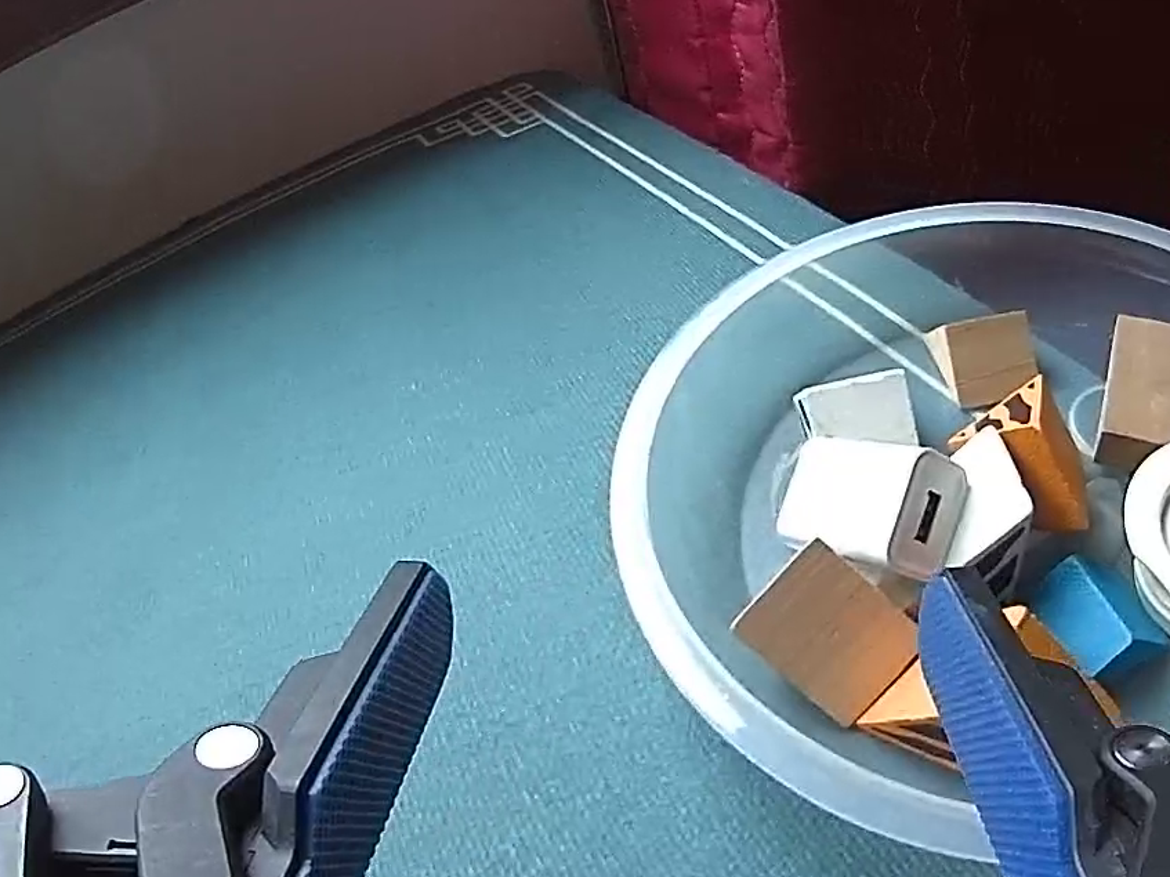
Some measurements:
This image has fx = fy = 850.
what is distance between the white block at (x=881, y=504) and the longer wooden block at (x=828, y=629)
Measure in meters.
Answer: 0.03 meters
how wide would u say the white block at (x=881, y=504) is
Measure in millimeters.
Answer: 28 millimeters
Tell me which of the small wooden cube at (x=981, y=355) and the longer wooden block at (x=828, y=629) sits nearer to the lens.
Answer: the longer wooden block
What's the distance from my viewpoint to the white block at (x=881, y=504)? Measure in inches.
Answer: 7 inches
